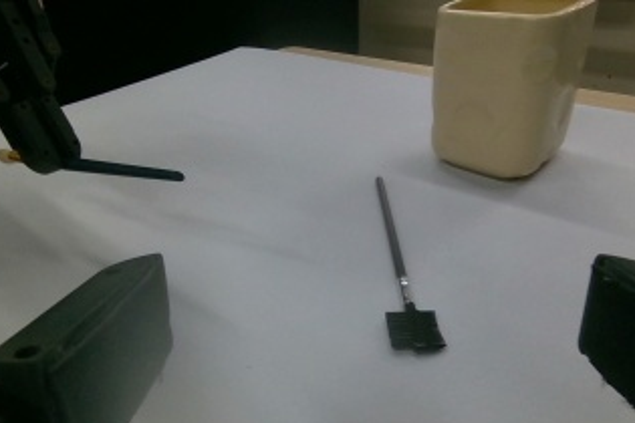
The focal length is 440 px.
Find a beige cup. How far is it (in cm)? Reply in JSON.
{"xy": [511, 43], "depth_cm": 25.5}
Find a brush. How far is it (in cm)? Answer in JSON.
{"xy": [414, 327], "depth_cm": 21.1}
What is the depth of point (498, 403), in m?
0.18
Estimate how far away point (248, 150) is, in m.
0.39
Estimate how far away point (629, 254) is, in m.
0.24
